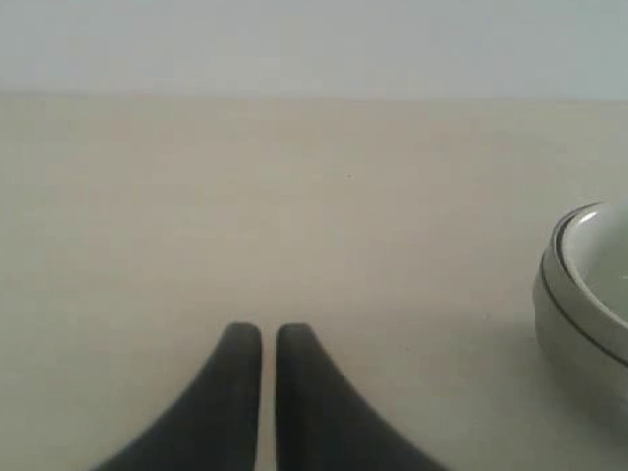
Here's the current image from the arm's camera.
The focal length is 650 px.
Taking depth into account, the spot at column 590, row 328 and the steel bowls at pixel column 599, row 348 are 9 millimeters apart.
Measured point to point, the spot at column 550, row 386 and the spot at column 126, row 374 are 229 millimeters apart.
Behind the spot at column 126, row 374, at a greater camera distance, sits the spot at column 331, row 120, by 282 millimeters.
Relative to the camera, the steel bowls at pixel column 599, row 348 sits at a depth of 287 millimeters.
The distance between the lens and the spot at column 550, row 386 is 365 millimeters.
